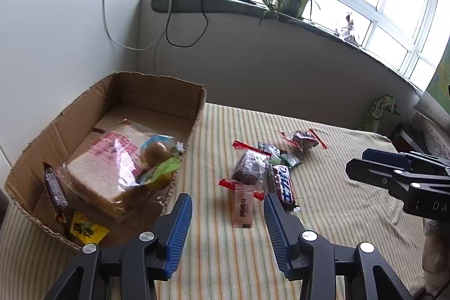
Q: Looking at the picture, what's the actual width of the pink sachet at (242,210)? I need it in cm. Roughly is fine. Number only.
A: 2
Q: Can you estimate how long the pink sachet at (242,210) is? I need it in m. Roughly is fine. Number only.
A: 0.05
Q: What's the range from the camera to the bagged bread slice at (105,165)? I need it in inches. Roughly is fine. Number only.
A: 7
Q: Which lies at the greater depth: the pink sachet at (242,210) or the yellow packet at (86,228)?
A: pink sachet
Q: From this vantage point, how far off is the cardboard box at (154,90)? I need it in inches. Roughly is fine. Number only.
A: 12
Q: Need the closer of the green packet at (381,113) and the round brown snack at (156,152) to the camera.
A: round brown snack
